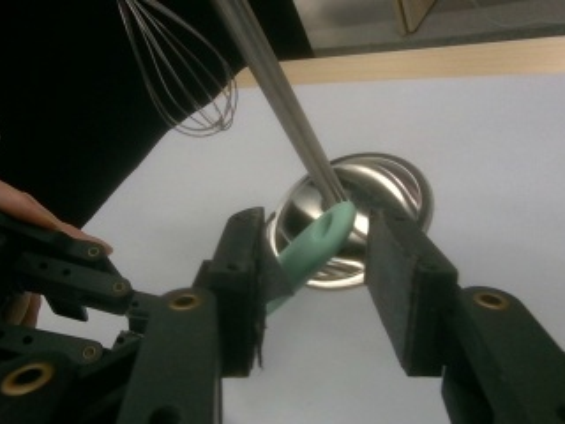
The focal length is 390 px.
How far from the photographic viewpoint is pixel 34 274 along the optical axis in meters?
0.171

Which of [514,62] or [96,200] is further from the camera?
[96,200]

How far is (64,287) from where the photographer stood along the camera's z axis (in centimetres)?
17.4

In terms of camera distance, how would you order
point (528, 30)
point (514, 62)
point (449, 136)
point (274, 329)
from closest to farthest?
point (274, 329) → point (449, 136) → point (514, 62) → point (528, 30)

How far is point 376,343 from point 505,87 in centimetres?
26.5

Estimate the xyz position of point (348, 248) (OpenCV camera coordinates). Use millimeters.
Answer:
(54, 29, 311)

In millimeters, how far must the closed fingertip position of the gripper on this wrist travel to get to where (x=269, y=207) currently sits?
277

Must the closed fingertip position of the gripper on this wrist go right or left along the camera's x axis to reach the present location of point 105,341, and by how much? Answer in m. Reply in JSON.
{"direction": "left", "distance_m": 0.182}

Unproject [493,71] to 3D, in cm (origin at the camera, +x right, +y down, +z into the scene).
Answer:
(22.2, -14.7, 40.0)

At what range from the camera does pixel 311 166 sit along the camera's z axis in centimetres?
28.9

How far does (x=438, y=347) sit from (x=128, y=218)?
0.478m

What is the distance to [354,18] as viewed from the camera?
2066 millimetres

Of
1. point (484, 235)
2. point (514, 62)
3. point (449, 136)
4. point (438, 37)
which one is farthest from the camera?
point (438, 37)

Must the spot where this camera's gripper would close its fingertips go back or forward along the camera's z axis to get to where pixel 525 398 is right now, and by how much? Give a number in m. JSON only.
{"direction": "back", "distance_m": 0.064}

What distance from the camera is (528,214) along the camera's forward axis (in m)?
0.269

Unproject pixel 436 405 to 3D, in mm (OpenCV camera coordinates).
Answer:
(90, 113, 223)

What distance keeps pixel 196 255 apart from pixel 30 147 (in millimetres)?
422

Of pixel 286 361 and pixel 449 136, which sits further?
pixel 449 136

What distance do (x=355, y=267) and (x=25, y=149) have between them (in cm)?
58.6

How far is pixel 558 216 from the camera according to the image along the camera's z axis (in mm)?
260

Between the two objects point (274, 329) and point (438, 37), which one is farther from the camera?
point (438, 37)

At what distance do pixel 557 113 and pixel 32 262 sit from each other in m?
0.379

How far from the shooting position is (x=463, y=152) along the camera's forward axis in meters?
0.327

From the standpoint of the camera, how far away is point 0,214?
0.563 feet

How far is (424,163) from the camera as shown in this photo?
338mm

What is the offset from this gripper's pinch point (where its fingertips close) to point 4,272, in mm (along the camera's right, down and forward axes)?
(-129, 20, 52)

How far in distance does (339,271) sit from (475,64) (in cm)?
29.1
